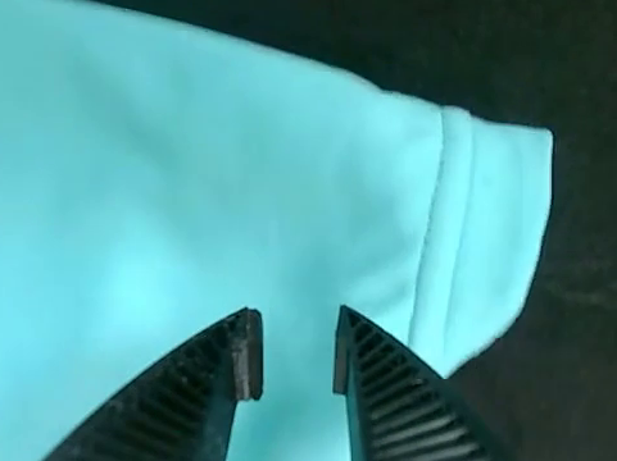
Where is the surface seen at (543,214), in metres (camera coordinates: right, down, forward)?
(0.068, -0.005, 0.173)

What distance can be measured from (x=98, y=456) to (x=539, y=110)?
0.144m

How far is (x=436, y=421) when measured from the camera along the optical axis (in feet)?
0.308

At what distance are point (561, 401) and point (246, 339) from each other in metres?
0.118

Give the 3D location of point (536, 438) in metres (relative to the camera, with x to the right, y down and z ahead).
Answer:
(0.072, 0.066, 0.190)

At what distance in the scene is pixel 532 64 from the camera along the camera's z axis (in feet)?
0.543

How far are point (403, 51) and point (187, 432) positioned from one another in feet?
0.383

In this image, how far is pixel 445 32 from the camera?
16.2 cm

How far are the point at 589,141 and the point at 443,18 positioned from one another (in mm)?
55

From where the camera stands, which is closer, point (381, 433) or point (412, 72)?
point (381, 433)

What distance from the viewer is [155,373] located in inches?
4.11

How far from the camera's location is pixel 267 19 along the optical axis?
15.8cm

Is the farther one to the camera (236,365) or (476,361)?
(476,361)

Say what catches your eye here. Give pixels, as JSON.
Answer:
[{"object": "hemmed sleeve", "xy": [482, 237]}]

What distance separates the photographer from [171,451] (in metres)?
0.087

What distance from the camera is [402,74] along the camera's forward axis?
0.163 meters

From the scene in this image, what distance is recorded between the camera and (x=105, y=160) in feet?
0.494

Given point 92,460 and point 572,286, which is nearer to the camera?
point 92,460
